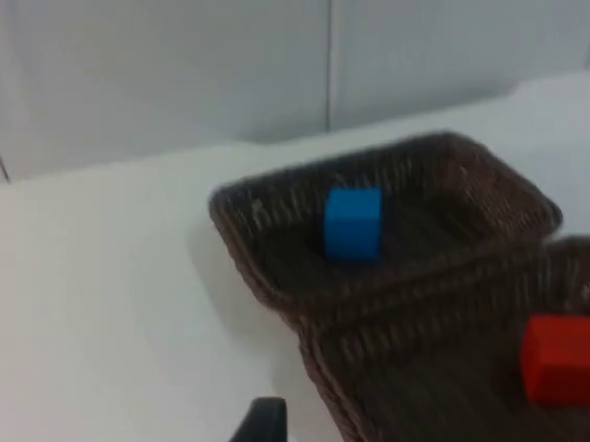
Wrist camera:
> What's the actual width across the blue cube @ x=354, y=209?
5.1 cm
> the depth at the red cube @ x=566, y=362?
46.3 cm
